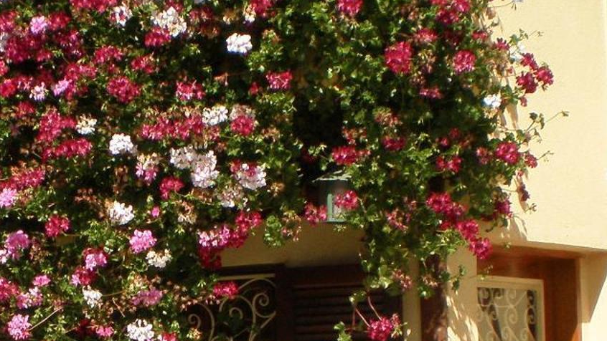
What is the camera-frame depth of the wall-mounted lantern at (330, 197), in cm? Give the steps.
Edges: (330, 175), (340, 223)
Physical size across the view ≈ 19.5 cm
Size in pixels = √((340 - 330)² + (223 - 175)²) = 49 px
Focal length ≈ 1530 px
Distance from the camera = focal length · physical size / size in pixels = 1530 · 19.5 / 49 = 608.9 cm
